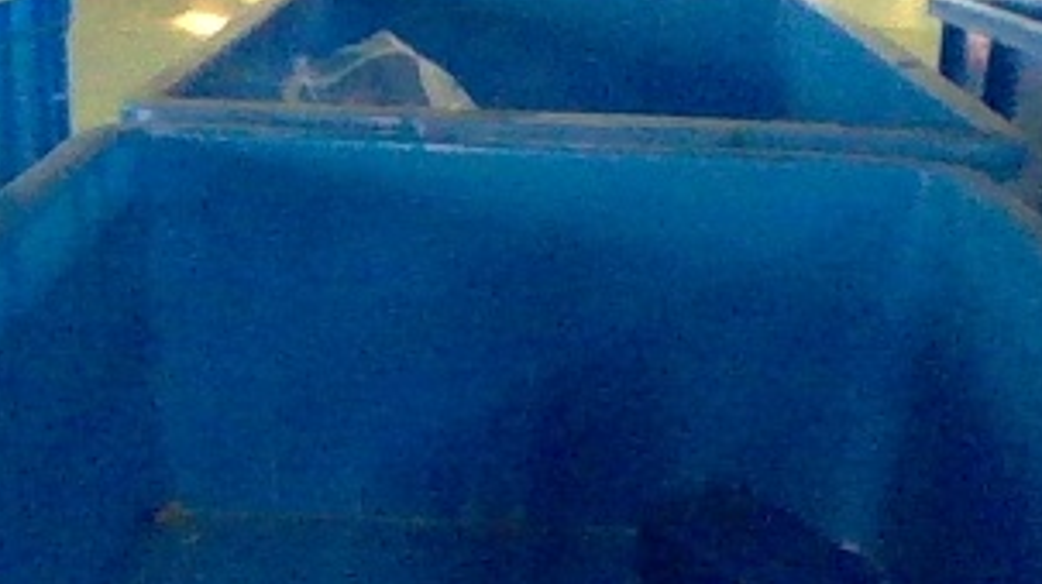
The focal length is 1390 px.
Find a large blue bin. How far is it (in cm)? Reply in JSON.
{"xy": [696, 63], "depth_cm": 96.1}
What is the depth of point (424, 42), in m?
0.968
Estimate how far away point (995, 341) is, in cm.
43.4
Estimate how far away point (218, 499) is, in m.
0.554
